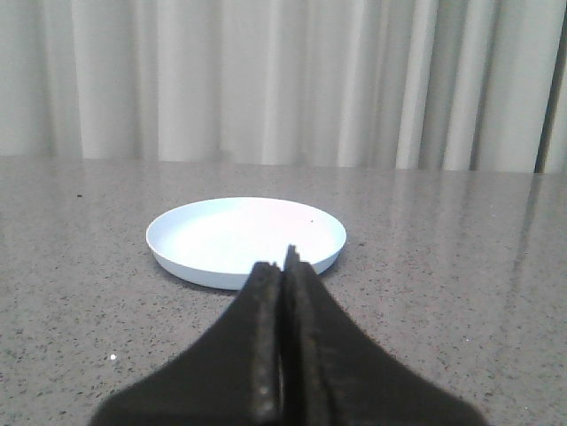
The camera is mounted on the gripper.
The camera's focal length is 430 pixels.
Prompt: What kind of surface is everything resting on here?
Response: A speckled, stone-like countertop

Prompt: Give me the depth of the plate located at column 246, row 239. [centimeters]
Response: Roughly 43.7 cm.

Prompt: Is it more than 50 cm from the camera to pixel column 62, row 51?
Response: yes

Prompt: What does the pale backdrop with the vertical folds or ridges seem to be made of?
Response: Possibly fabric, like a curtain, but it's hard to be sure

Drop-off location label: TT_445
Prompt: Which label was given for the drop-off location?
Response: TT_445

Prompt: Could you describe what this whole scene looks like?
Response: A shallow, empty white dish sits on a speckled grey-brown surface, with a pale, vertically ridged backdrop behind it. A dark, blurry shape, likely part of the gripper, rises from the bottom edge of the view.

